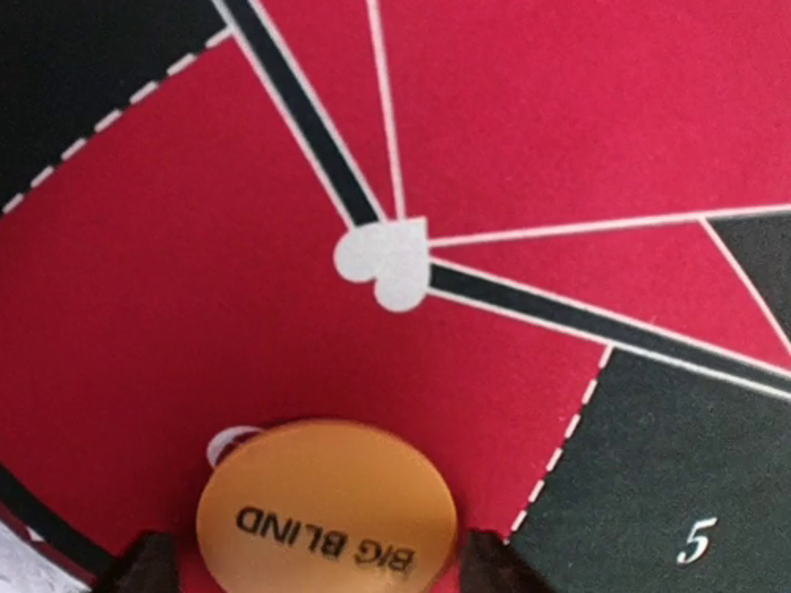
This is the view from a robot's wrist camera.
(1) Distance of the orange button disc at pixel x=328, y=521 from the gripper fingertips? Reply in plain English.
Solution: The Euclidean distance from the gripper fingertips to the orange button disc at pixel x=328, y=521 is 0.9 cm.
